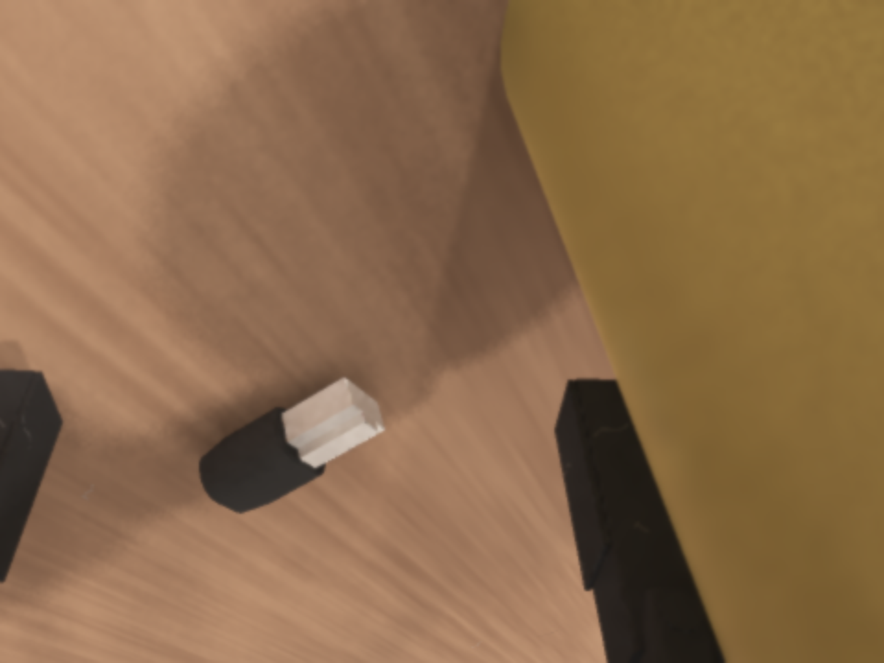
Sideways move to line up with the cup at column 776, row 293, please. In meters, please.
Right: 0.038 m
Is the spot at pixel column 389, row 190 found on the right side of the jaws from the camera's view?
Yep
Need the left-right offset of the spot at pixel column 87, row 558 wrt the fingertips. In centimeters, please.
Left: 5.5 cm
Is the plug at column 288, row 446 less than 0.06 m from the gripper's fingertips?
Yep
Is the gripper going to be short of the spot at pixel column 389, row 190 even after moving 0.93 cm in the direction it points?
Yep
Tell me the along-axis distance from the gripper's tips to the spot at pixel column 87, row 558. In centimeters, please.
About 1.2 cm
